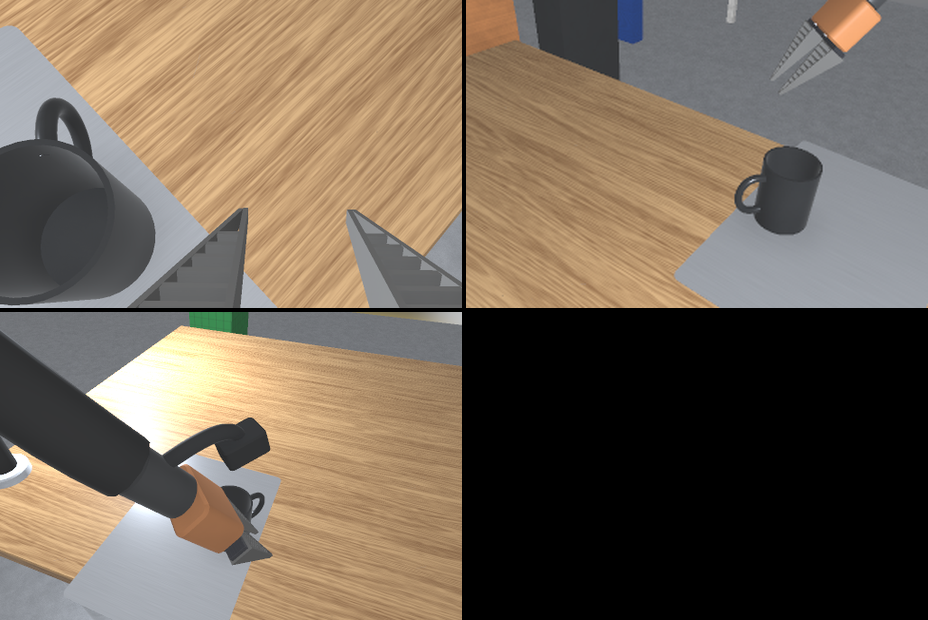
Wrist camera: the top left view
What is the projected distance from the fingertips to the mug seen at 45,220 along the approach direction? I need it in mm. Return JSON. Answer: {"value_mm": 106}
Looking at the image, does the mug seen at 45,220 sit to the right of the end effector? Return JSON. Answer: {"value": false}
